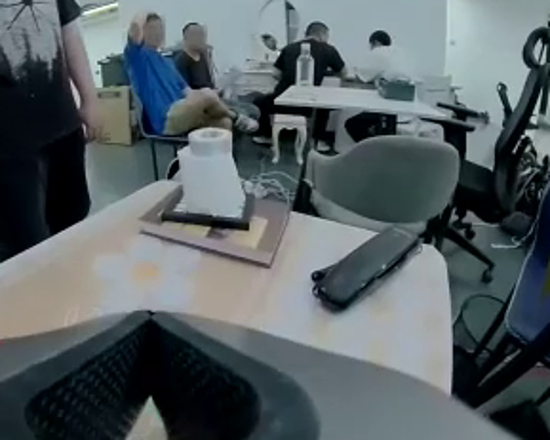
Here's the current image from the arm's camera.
Query: How far is the spot at pixel x=204, y=254 from me, looking through this camera? In mm, please. Leave out the unit.
Result: 449
Query: Need to know how much deeper the spot at pixel x=147, y=103 is than the spot at pixel x=37, y=37. In mm, please. Leave out the unit.
Result: 1184
Query: Estimate the distance that separates the spot at pixel x=204, y=254 and the spot at pixel x=147, y=103. In mm, please. Leave out the unit.
Result: 1549
Query: Which is nearest the camera out of the spot at pixel x=115, y=67 and the spot at pixel x=412, y=233?
Result: spot at pixel x=412, y=233
Query: The spot at pixel x=412, y=233 and the spot at pixel x=37, y=37: distance? In mm, please. Leave out the unit.
Result: 846
Query: I need to know if the spot at pixel x=107, y=305 is closer than 100mm to the camera. Return a boolean.
Result: False
